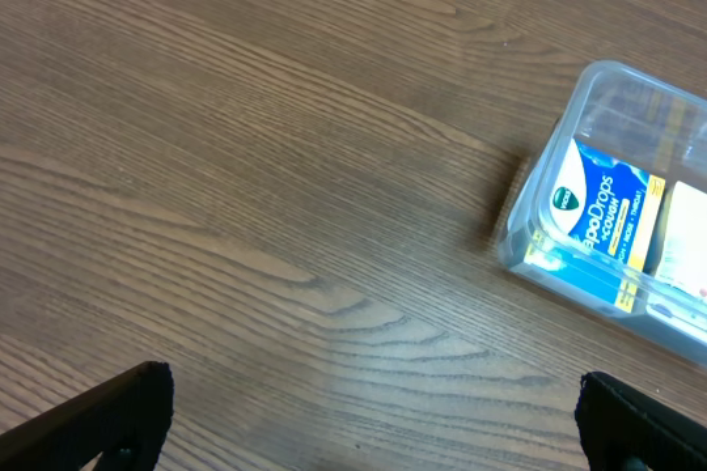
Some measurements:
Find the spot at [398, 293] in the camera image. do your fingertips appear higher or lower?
In the camera image, the fingertips appear lower than the spot at [398, 293].

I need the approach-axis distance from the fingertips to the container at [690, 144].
21.8 centimetres or so.

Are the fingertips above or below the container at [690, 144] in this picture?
The fingertips appear below the container at [690, 144] in the picture.

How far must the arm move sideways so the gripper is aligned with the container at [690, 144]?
21.9 centimetres right to line up with the container at [690, 144].

